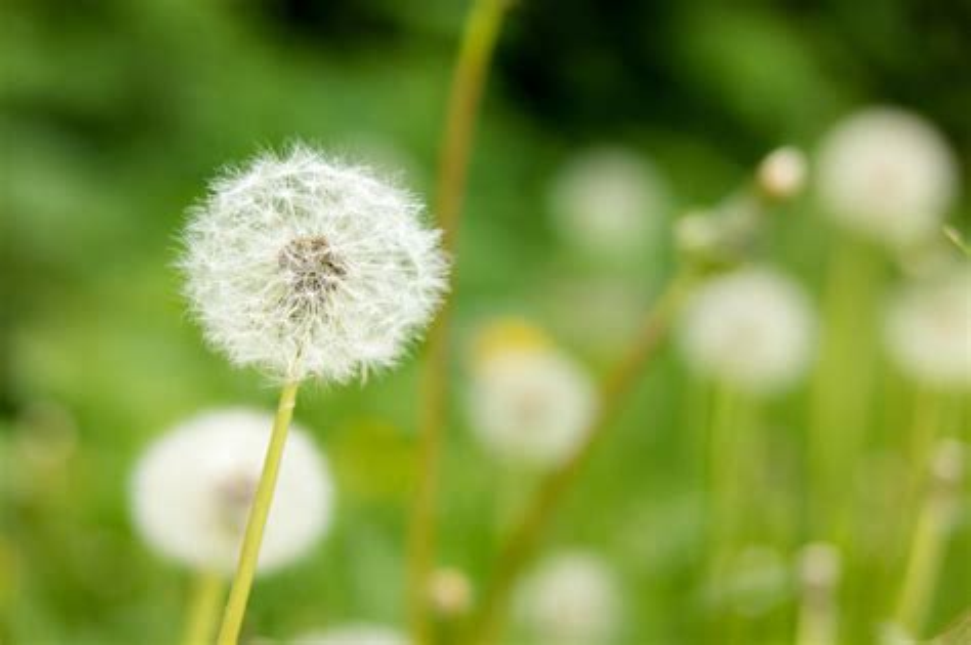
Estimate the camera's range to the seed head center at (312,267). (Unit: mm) That's 452 mm.
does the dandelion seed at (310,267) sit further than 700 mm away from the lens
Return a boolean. false
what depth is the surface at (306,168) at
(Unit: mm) It's about 472 mm away.
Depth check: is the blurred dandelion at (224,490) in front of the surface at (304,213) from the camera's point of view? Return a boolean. false
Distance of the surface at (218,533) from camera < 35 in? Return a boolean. true
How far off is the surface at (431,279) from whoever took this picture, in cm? The surface at (431,279) sits about 46.7 cm away.
